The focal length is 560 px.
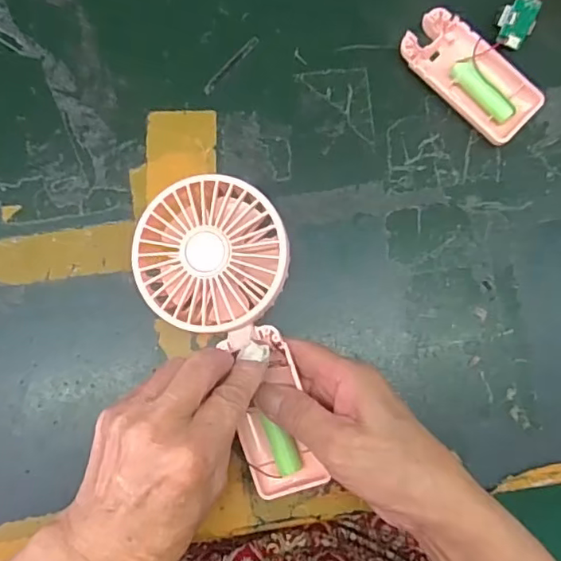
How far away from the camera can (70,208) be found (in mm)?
359

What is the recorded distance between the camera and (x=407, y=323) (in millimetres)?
356

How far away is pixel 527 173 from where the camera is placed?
37.6cm

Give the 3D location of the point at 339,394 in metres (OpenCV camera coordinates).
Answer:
(0.031, 0.060, 0.292)

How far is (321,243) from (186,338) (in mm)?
105

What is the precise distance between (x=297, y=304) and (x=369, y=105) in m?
0.141

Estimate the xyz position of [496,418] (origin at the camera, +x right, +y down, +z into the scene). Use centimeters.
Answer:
(13.5, 8.7, 34.9)

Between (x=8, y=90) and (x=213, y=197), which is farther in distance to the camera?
(x=8, y=90)

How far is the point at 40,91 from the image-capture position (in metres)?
0.371

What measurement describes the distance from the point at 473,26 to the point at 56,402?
35.7 centimetres

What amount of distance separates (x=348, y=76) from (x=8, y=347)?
0.279 metres

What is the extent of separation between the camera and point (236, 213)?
1.019 feet

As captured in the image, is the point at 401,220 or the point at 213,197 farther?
the point at 401,220

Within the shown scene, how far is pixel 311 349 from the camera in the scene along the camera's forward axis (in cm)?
31.7

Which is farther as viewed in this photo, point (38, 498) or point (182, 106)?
point (182, 106)

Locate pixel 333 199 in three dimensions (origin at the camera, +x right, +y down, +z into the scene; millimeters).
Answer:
(34, -52, 368)

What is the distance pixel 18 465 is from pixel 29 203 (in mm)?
163

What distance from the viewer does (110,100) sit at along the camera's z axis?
1.220ft

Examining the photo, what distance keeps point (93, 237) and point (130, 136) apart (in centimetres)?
7.1

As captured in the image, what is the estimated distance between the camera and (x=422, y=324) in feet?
1.169

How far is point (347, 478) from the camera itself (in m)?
0.268
